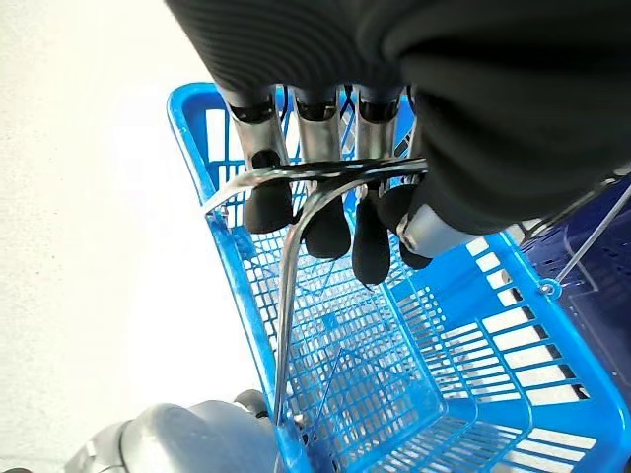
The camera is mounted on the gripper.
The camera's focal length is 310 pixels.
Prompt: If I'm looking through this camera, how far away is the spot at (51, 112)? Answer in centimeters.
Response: It's roughly 70.8cm from the lens.

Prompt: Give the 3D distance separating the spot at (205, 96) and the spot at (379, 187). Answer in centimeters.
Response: It's about 23.2cm.

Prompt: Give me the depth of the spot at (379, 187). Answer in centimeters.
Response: Estimated at 13.6cm.

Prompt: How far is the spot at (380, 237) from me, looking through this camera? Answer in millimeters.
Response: Around 140mm.

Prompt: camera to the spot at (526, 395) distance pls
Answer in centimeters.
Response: Around 33.5cm.

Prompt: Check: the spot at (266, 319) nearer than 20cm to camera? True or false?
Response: false

